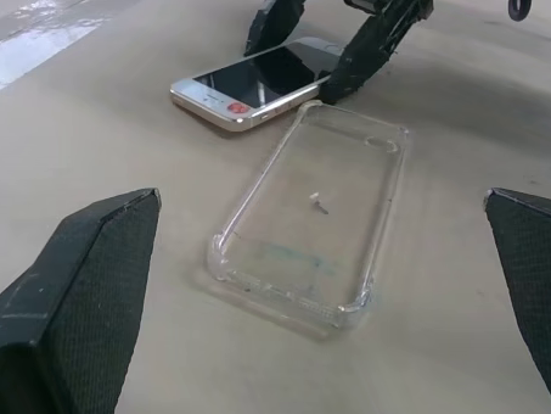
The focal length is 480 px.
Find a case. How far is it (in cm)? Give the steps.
Location: (297, 249)
Edge pixels: (248, 192), (384, 234)
Apparent span = sqrt((384 - 248)**2 + (234 - 192)**2) = 142 px
Actual span ~ 5.7 cm
Distance from the camera = focal length * actual span / apparent span = 480 * 5.7 / 142 = 19.3 cm
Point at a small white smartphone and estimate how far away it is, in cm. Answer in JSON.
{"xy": [237, 96], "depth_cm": 24.7}
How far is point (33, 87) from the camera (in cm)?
23.6
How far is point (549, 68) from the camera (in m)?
0.360
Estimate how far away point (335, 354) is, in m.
0.145
